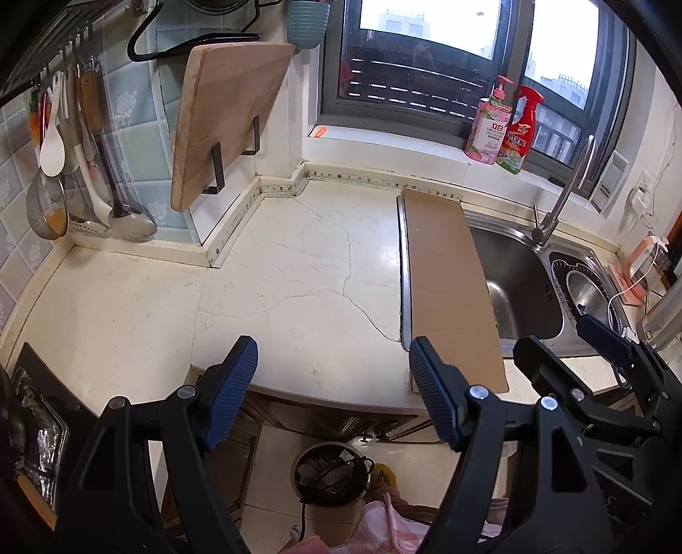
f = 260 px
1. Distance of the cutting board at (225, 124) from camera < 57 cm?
Yep
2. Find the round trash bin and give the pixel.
(330, 473)
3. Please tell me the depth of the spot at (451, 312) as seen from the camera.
41.3 cm
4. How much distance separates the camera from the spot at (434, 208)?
62.6 cm
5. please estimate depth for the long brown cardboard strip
44.6 cm
